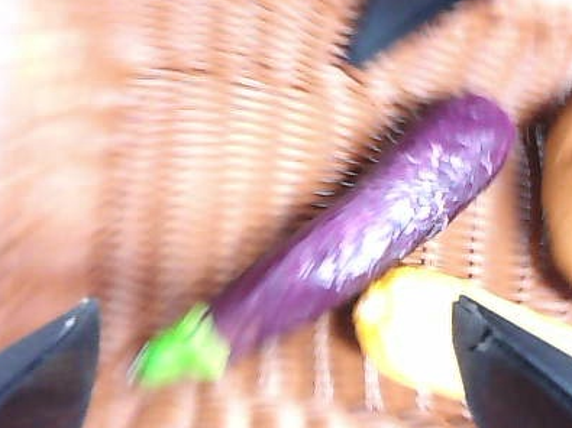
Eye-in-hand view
point <478, 152> distance from lens = 24.1 centimetres
the corn at <420, 330> distance from lens = 24.0 centimetres
point <516, 333> distance from lens = 10.4 centimetres
point <207, 180> distance from lens = 26.3 centimetres
point <523, 126> distance from lens = 28.1 centimetres
point <369, 300> distance from lens = 24.3 centimetres
estimated depth of point <286, 143> = 26.7 centimetres
